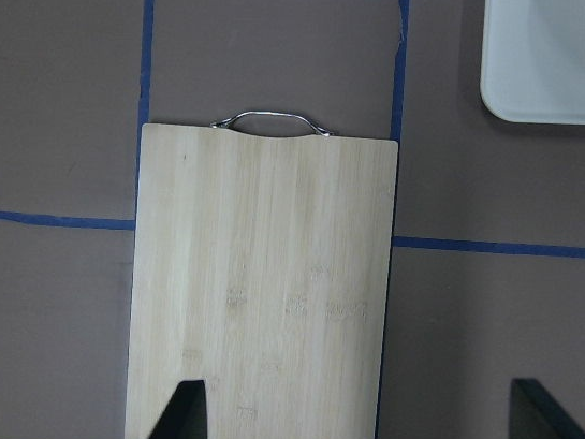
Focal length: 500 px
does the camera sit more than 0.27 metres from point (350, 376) yes
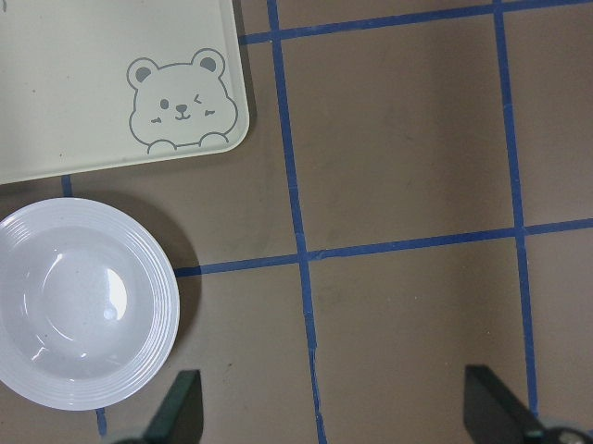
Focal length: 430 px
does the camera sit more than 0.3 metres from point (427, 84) yes
